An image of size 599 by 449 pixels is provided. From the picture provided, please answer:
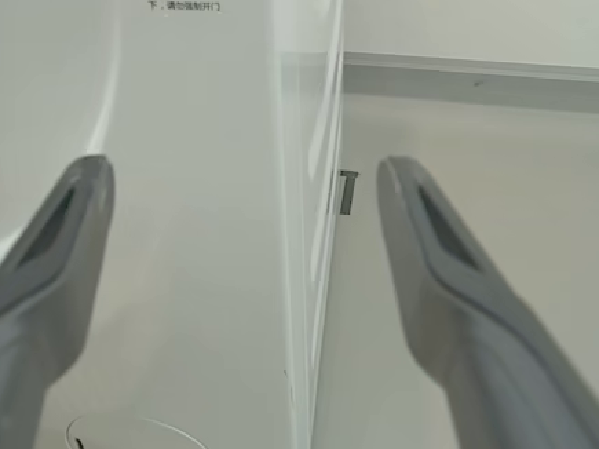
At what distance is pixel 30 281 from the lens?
0.277 feet

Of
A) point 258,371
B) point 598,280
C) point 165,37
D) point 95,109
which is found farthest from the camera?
point 598,280

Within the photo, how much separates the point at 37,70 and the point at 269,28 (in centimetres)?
11.2

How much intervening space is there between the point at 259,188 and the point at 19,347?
227 millimetres

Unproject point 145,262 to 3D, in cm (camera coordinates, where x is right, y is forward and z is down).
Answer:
(-7.9, 34.1, 1.8)

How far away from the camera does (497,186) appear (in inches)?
32.24

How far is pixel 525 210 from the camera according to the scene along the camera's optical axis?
790mm

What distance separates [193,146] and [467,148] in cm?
64.3

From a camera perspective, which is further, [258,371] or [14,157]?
[258,371]

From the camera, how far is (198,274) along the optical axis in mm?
343

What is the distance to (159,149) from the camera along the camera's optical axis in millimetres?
291

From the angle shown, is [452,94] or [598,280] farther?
[452,94]

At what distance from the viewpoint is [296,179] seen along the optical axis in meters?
0.328

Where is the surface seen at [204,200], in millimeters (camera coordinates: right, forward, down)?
(-44, 309, -12)

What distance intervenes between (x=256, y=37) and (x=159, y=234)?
11.7 cm

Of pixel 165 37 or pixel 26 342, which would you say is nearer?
pixel 26 342

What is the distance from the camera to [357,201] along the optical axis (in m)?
0.790

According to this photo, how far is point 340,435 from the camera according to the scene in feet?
1.905

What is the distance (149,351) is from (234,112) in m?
0.176

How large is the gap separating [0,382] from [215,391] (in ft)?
1.142

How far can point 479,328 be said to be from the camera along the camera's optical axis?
0.091m

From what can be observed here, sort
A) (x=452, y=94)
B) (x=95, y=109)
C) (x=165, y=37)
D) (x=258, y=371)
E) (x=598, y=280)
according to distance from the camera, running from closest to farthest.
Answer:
(x=165, y=37) < (x=95, y=109) < (x=258, y=371) < (x=598, y=280) < (x=452, y=94)

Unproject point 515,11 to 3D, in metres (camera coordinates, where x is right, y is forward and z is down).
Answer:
(0.250, 0.811, -0.252)
